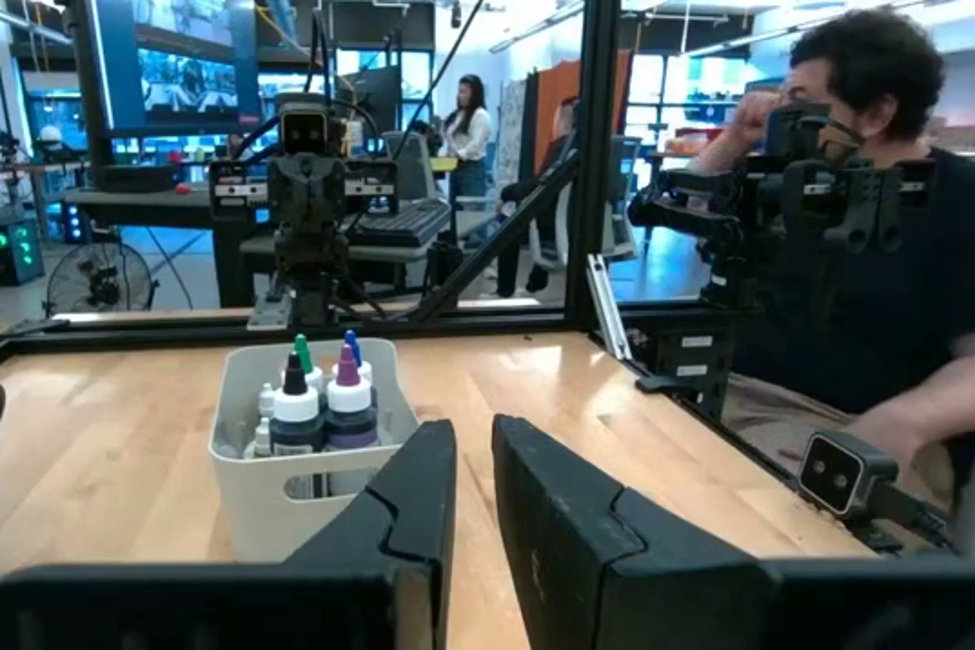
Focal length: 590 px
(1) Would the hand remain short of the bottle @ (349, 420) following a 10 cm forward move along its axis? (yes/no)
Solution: yes
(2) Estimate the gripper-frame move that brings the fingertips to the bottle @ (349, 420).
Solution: The gripper should go 0.052 m left, 0.128 m down and 0.239 m forward.
